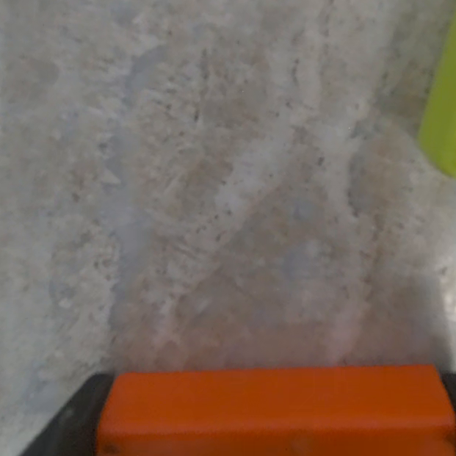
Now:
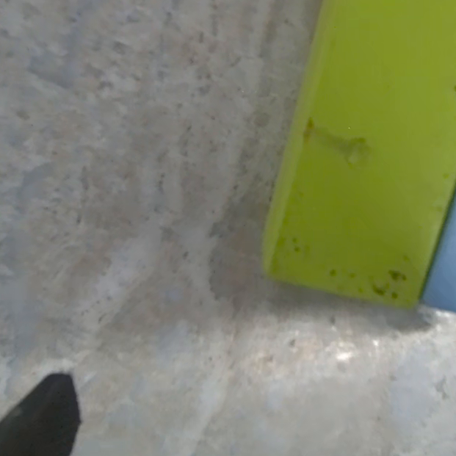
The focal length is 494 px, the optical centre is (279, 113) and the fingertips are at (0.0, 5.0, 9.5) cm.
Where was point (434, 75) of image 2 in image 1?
out of view
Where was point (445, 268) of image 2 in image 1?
out of view
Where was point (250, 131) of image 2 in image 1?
[406, 3]
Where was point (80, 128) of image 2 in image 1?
[200, 1]
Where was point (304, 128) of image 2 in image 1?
out of view
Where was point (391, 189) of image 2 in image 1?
out of view
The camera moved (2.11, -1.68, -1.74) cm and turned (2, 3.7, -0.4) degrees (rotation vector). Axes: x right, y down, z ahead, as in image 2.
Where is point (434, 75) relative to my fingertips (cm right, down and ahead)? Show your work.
Same point in image 1: out of view, so can't triangulate
Depth by eye ≈ 8.3 cm
Right of the camera = (x - centre x) · depth / focal length = (434 - 279) · 8.3 / 494 = 2.6 cm
Down from the camera = (y - centre y) · depth / focal length = (75 - 113) · 8.3 / 494 = -0.6 cm
Offset = (right, down, depth) - fingertips = (2.6, -0.6, 8.3) - (0.0, 5.0, 9.5) = (2.6, -5.6, -1.2) cm
If I closed now, would that point be between the fingertips? no
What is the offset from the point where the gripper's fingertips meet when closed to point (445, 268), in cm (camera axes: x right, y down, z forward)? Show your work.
Same point in image 1: out of view, so can't triangulate
Depth by eye ≈ 9.2 cm
Right of the camera ≈ 3.1 cm
Down from the camera ≈ 2.7 cm
Offset = (right, down, depth) - fingertips = (3.1, 2.7, 9.2) - (0.0, 5.0, 9.5) = (3.1, -2.3, -0.3) cm
If I closed now, would that point be between the fingertips? no
